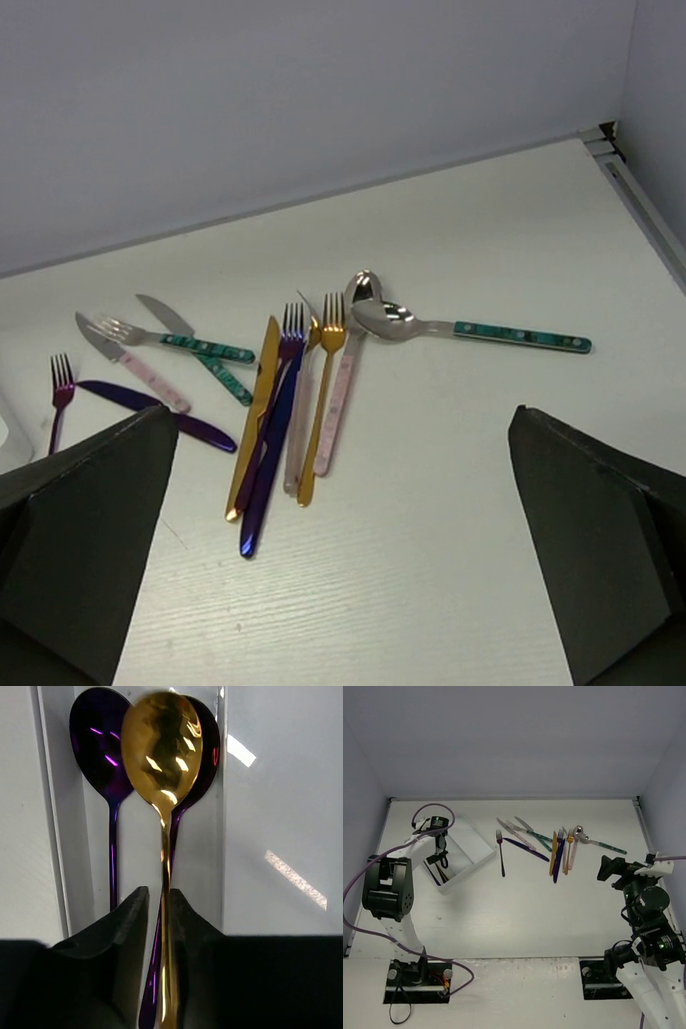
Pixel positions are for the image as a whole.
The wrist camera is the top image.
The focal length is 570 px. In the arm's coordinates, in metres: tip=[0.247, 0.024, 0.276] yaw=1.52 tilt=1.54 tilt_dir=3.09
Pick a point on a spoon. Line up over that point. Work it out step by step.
Spoon: at (458, 330)
Spot straight below the gripper: (441, 641)
Gap right in the image ≈ 0.043 m
Gap up in the image ≈ 0.248 m
Image right, in the arm's axes = (cos(yaw), sin(yaw)) = (cos(1.52), sin(1.52)) = (0.051, 0.999)
Image up, in the arm's axes = (-sin(yaw), cos(yaw)) = (-0.999, 0.051)
Move = gap right * image right + gap up * image up = 0.043 * (0.051, 0.999) + 0.248 * (-0.999, 0.051) = (-0.246, 0.056) m
Goal = tip + move = (0.247, 0.024) + (-0.246, 0.056) = (0.001, 0.080) m
Distance to move = sqrt((-0.246)^2 + 0.056^2) = 0.252 m
Already lined up (within 0.02 m)? 0.252 >= 0.02, so no
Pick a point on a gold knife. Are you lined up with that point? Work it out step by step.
Gold knife: at (255, 415)
Spot straight below the gripper: (441, 641)
Gap right in the image ≈ -0.143 m
Gap up in the image ≈ 0.187 m
Image right, in the arm's axes = (cos(yaw), sin(yaw)) = (cos(1.52), sin(1.52)) = (0.051, 0.999)
Image up, in the arm's axes = (-sin(yaw), cos(yaw)) = (-0.999, 0.051)
Move = gap right * image right + gap up * image up = -0.143 * (0.051, 0.999) + 0.187 * (-0.999, 0.051) = (-0.194, -0.133) m
Goal = tip + move = (0.247, 0.024) + (-0.194, -0.133) = (0.053, -0.109) m
Distance to move = sqrt((-0.194)^2 + (-0.133)^2) = 0.235 m
Lined up (within 0.02 m)? 0.235 >= 0.02, so no
